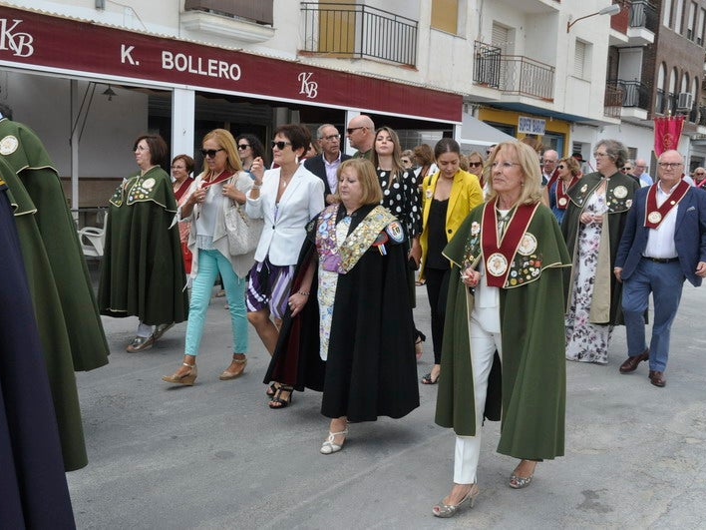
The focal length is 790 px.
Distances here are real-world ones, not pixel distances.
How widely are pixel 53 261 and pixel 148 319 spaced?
2799mm

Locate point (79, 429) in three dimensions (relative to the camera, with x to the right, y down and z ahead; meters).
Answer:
(-1.07, 0.64, 3.11)

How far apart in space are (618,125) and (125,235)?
29.1 m

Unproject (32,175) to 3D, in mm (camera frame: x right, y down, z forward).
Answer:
(-1769, -495, 4378)

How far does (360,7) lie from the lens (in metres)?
19.3

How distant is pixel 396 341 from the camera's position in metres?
4.77

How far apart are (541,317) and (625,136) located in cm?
3218

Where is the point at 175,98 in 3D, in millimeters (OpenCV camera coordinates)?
(-2517, -2355, 11228)

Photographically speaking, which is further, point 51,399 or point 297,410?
point 297,410

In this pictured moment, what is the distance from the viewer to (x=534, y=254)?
3.98 m

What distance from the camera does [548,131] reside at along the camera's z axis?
28.5 metres

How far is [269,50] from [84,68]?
23.3 feet

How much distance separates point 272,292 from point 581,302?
332 centimetres

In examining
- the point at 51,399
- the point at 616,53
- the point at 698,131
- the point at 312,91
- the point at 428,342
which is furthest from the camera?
the point at 698,131

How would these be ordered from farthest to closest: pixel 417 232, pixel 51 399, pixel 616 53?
pixel 616 53 → pixel 417 232 → pixel 51 399

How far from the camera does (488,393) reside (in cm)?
431

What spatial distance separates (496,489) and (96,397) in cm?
304

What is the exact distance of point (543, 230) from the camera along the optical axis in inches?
158

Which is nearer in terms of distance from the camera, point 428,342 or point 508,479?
point 508,479

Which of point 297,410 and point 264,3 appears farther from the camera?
point 264,3

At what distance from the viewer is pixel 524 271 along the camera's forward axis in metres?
3.99

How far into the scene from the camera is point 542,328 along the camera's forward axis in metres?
3.91

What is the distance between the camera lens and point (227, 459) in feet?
15.3
